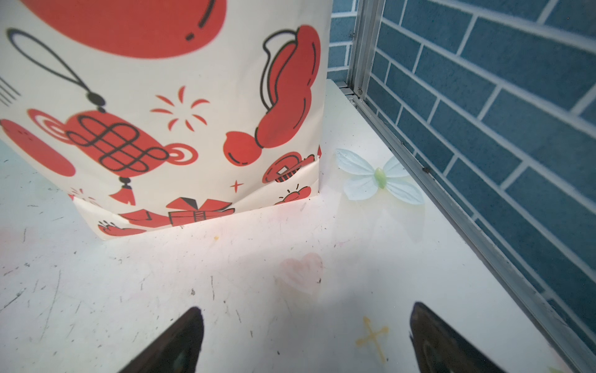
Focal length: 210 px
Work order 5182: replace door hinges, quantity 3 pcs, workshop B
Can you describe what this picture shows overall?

A white bag or sheet printed with red festive designs stands on a pale surface beside a wall with a blue brick pattern. The surface has scattered marks and faint decorations, including a butterfly with pale wings and a pink heart. Two dark, blurry gripper tips show at the bottom edge.

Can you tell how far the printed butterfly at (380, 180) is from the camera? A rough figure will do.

about 25 cm

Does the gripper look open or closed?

The gripper looks open, with a wide gap between its two tips.

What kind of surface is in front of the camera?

It is a smooth, whitish surface with scuffs and faint decorations on it.

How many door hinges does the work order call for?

3 pcs

